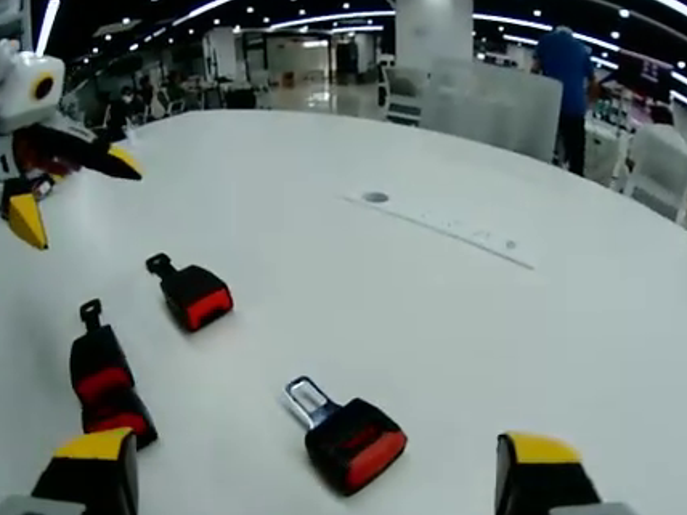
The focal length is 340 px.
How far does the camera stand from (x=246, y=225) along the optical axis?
445 mm

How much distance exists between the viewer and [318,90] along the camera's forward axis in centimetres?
582.9

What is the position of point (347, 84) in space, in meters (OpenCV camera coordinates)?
(0.155, -3.255, 5.773)

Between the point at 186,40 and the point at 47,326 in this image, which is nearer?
the point at 47,326

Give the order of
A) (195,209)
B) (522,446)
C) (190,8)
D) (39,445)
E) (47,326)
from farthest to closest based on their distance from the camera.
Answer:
(190,8) → (195,209) → (47,326) → (39,445) → (522,446)

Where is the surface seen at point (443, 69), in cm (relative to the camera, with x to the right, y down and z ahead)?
(35.1, -63.3, 98.1)

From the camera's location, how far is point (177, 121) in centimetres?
139.7

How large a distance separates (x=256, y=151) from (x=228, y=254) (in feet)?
1.545

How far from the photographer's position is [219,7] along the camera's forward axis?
494.9 cm

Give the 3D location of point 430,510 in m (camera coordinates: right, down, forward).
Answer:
(0.058, 0.149, 0.156)

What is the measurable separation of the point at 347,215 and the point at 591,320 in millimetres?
343

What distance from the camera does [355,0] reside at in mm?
5071

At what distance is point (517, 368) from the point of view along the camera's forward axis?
0.821 ft

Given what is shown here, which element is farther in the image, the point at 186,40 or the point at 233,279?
the point at 186,40

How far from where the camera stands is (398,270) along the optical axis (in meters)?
0.363

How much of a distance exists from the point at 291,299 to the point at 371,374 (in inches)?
4.43

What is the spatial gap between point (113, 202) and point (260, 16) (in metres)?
6.704

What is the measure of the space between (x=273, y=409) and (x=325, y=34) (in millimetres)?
6919

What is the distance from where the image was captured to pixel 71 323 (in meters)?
0.274

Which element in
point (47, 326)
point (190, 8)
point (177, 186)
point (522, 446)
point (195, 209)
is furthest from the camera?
point (190, 8)

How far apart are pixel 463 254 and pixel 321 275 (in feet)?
0.577

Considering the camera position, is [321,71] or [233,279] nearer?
[233,279]

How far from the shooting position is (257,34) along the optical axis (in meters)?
5.426
